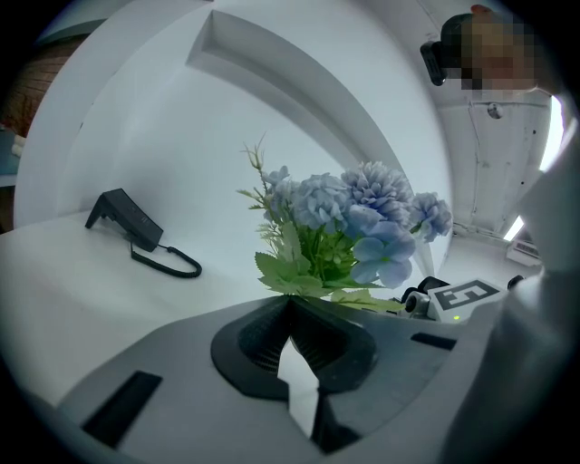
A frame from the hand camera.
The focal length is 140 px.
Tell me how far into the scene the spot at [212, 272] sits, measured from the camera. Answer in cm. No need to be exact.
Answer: 36
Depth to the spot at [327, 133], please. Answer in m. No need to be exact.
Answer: 0.50
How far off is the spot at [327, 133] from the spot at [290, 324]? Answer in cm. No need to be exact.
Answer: 65
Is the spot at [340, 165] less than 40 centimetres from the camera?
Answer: no
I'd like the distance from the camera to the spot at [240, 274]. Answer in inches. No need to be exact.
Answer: 18
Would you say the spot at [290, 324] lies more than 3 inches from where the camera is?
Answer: yes
